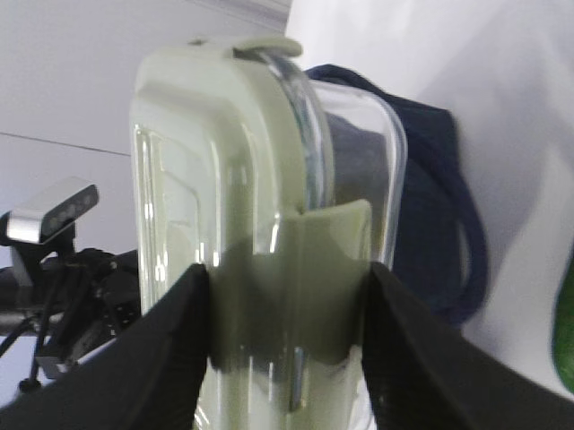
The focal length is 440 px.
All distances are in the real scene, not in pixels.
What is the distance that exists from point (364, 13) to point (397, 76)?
0.130m

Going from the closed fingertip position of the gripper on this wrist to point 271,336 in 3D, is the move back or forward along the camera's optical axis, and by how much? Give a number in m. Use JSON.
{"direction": "back", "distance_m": 0.028}

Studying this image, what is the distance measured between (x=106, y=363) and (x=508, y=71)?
0.374 metres

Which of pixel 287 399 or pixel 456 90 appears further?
pixel 456 90

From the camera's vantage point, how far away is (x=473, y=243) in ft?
1.043

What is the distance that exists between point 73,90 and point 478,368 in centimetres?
104.3

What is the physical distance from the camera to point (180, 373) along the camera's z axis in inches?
3.27

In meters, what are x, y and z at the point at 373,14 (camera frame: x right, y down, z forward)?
(0.103, -0.226, 0.543)

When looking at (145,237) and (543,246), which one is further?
(543,246)

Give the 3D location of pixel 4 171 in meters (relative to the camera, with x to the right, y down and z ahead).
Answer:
(-0.609, -0.058, 0.948)

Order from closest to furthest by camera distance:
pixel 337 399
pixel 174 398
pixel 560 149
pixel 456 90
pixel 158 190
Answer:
pixel 174 398 → pixel 337 399 → pixel 158 190 → pixel 560 149 → pixel 456 90

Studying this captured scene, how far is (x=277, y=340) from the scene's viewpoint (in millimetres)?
93

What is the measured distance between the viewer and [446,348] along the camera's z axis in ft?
0.254

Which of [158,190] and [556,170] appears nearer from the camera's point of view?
[158,190]

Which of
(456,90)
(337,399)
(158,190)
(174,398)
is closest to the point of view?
(174,398)

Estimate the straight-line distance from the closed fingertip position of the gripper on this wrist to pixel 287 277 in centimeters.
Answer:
3.1

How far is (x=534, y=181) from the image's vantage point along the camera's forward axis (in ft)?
1.059

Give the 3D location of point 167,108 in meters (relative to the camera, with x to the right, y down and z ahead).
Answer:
(-0.033, -0.024, 0.118)

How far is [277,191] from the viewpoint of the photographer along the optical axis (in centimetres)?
9.0

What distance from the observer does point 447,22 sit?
42.8 centimetres

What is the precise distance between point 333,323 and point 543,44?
33.0 cm

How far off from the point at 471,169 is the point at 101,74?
2.792 feet

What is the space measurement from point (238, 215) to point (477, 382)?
53 mm

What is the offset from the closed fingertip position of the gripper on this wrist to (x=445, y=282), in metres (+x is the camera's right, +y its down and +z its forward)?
(0.107, 0.031, 0.178)

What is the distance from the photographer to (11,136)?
0.943 meters

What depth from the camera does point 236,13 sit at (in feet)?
3.297

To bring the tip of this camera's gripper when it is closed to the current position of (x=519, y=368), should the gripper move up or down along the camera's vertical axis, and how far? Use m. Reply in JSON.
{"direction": "down", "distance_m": 0.094}
